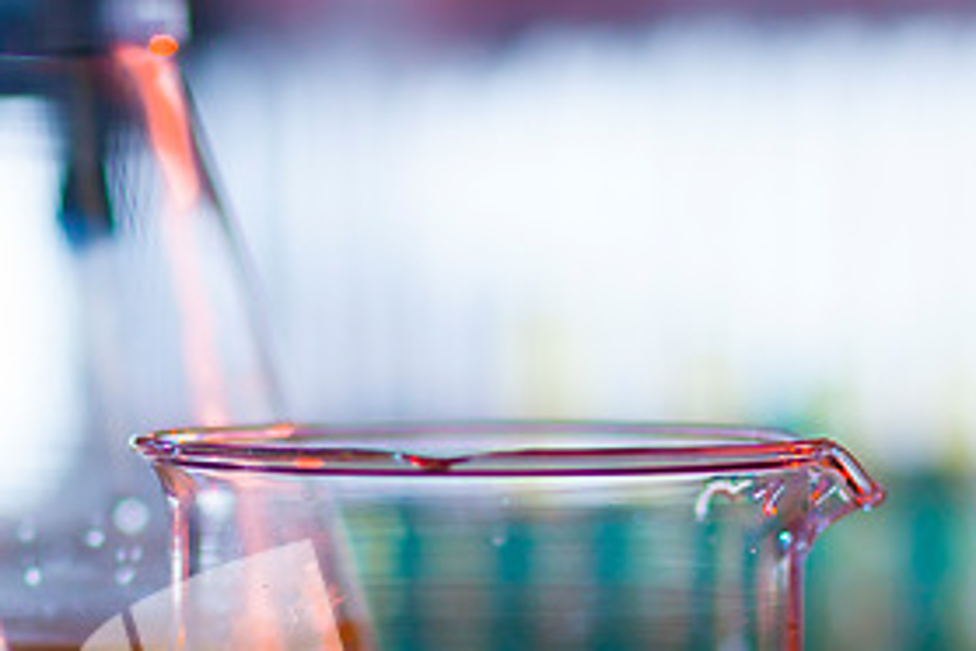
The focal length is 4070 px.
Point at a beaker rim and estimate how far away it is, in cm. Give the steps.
Position in the image: (498, 449)
Edge pixels: (134, 442), (876, 484)
Size in pixels = √((876 − 134)² + (484 − 442)²) = 743 px
Physical size ≈ 6.0 cm
Depth = focal length × physical size / size in pixels = 4070 × 6.0 / 743 = 32.9 cm
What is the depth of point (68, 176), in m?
0.419
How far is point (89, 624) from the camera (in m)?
0.403
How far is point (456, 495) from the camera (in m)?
0.327
